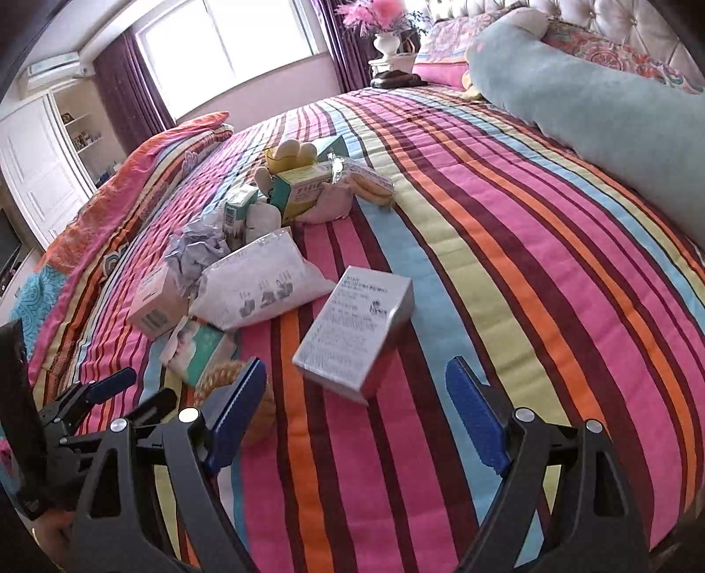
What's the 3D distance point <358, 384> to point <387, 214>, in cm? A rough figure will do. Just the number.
18
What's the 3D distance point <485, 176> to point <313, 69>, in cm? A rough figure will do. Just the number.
247
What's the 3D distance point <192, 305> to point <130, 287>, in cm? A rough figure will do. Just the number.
29
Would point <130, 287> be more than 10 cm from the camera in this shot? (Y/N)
Y
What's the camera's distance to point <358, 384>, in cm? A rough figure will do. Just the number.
12
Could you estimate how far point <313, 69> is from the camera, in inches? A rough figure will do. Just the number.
72
